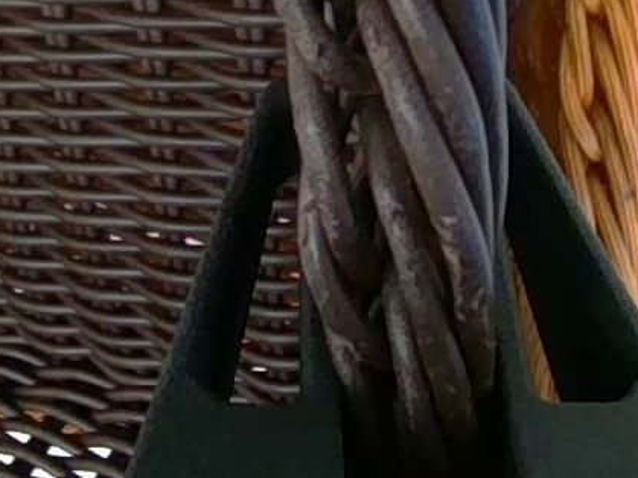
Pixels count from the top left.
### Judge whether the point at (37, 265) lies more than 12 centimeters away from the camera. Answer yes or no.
Yes

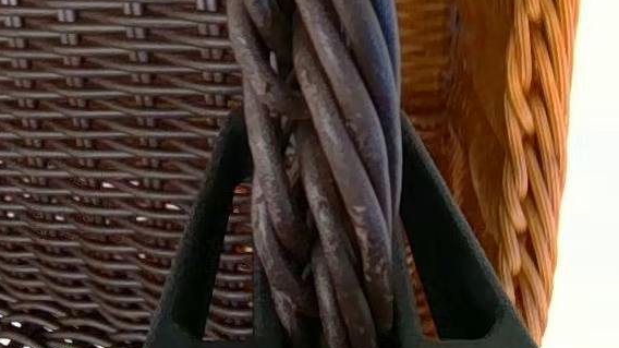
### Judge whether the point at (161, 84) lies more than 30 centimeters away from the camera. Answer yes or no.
No

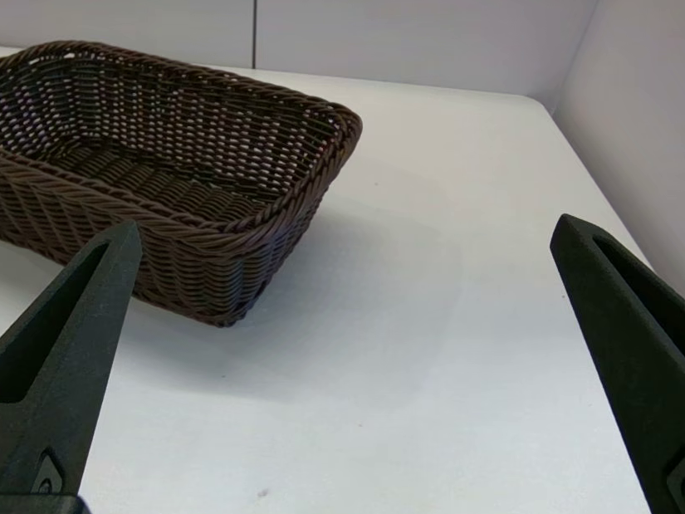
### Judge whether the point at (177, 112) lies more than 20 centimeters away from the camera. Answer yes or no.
Yes

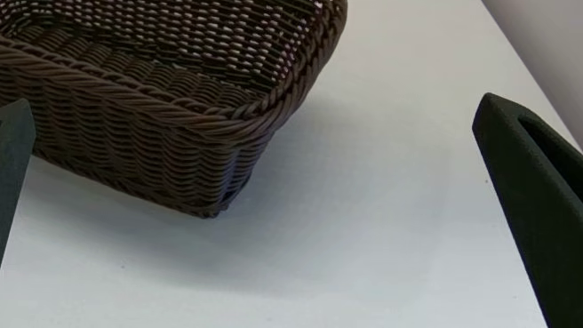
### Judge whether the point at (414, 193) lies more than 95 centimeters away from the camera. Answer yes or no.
No

